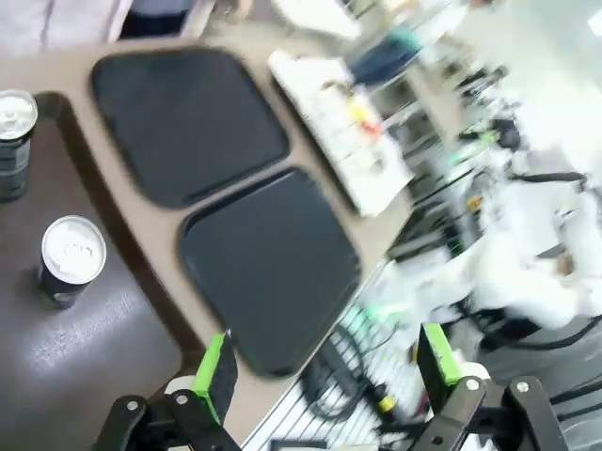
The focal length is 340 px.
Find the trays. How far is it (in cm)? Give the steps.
Position in the image: (268, 268)
Edge pixels: (232, 196), (319, 341)
Span in the image = √((319 - 232)² + (341 - 196)²) = 169 px
Actual span ≈ 26.7 cm
Depth = focal length × actual span / span in the image = 340 × 26.7 / 169 = 53.7 cm
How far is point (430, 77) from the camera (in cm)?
258.5
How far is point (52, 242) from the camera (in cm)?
19.9
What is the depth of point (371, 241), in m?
0.753
